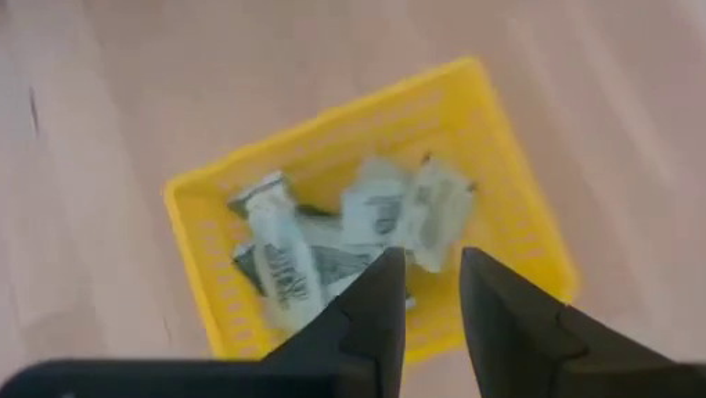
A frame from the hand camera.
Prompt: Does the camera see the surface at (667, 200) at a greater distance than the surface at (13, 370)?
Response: No.

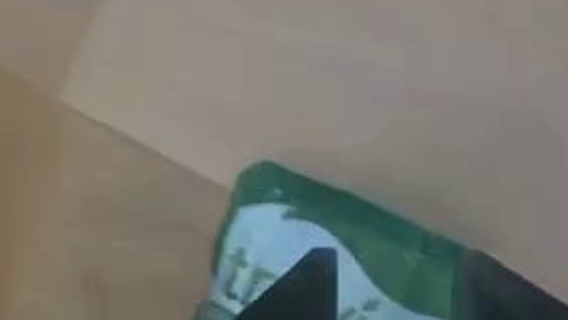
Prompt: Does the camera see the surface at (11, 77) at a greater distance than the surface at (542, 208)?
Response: Yes.

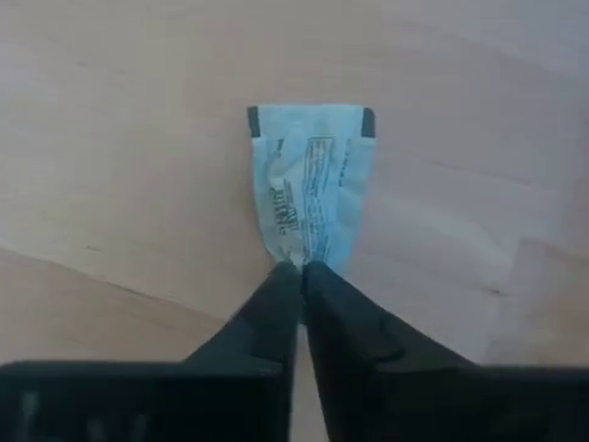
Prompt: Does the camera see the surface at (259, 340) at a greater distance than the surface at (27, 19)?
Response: No.

